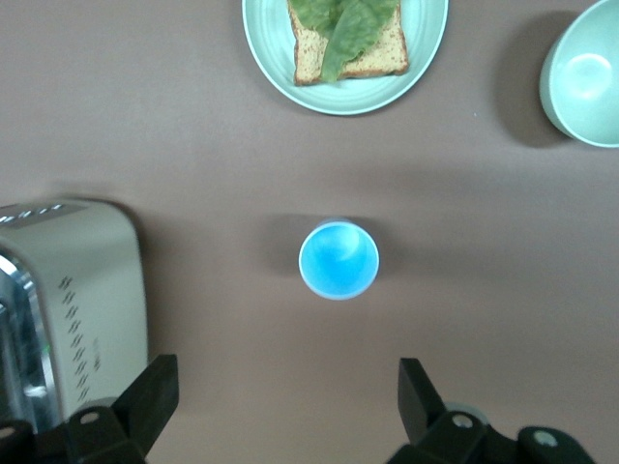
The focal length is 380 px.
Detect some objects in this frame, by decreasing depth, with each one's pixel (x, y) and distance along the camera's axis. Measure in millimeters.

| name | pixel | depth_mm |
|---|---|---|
| blue cup | [338, 260] | 441 |
| mint green bowl | [579, 84] | 385 |
| mint green plate | [268, 30] | 376 |
| bread slice | [389, 55] | 371 |
| green lettuce leaf | [351, 27] | 349 |
| white toaster | [73, 333] | 316 |

